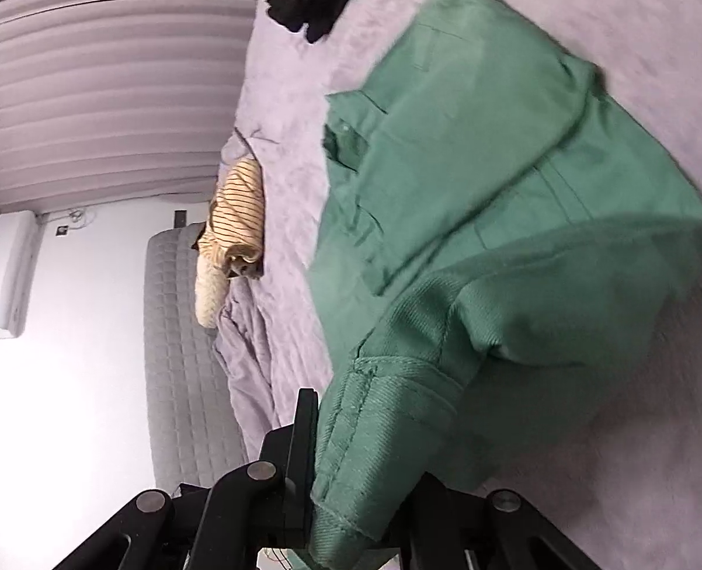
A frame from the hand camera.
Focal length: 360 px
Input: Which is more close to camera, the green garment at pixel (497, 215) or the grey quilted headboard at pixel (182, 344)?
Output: The green garment
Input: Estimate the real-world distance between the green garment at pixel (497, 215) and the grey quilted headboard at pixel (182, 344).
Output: 1.7 metres
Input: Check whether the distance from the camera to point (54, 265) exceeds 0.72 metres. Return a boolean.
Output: True
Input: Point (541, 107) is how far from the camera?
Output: 0.2 metres
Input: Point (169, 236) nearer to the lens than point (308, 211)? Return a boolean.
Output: False
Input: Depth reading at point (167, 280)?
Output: 1.8 metres
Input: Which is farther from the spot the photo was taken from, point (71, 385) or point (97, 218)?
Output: Point (97, 218)
